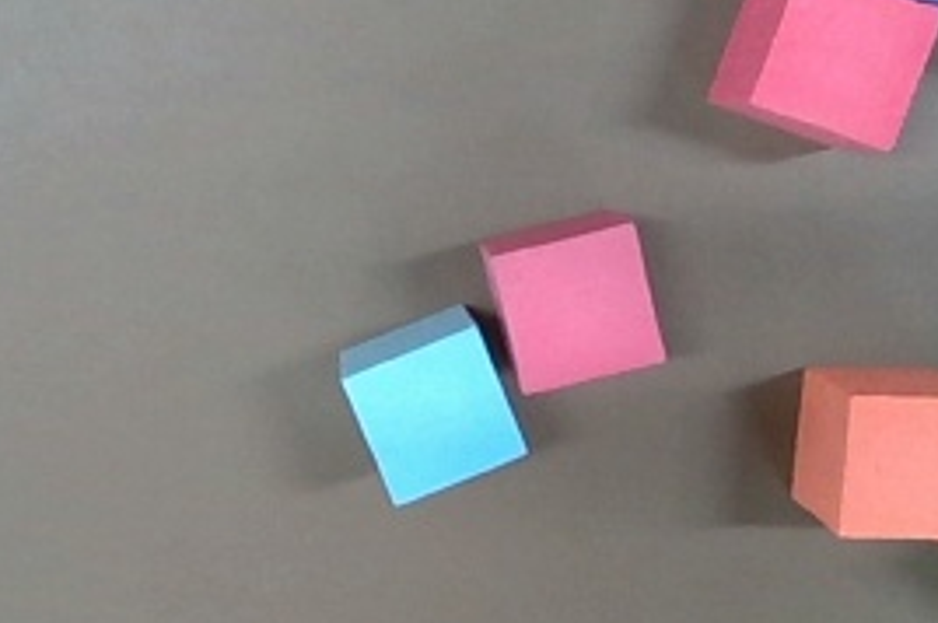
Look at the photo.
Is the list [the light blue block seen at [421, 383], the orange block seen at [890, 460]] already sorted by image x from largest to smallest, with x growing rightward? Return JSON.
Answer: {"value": "no"}
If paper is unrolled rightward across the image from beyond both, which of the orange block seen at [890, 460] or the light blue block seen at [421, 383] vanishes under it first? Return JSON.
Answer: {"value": "the light blue block"}
